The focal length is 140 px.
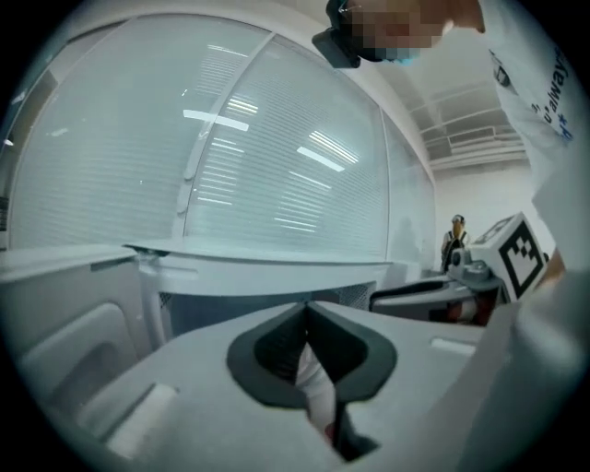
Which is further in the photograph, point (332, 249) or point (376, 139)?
point (376, 139)

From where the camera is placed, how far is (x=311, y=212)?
1.893ft

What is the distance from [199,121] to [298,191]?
451 millimetres

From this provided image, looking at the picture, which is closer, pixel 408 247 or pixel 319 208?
pixel 319 208

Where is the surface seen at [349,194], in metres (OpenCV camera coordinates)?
(0.282, -0.217, 0.707)

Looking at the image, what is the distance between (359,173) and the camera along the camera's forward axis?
0.759 meters

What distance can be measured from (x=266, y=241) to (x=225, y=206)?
0.183 metres

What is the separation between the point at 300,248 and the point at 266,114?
58.4 centimetres

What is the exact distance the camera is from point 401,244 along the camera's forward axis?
3.546 feet

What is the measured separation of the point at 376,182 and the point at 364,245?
1.543 feet

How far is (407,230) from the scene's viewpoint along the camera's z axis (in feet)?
3.815

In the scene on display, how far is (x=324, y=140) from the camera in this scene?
0.629 meters

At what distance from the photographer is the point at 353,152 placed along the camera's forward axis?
74.5 centimetres

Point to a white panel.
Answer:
(73,340)

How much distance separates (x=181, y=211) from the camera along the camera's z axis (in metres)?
0.323

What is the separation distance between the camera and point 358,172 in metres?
0.756

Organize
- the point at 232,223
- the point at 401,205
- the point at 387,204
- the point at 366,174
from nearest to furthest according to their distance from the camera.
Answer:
the point at 232,223 < the point at 366,174 < the point at 387,204 < the point at 401,205

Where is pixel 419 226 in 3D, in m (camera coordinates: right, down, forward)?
(1.535, -0.111, 1.414)
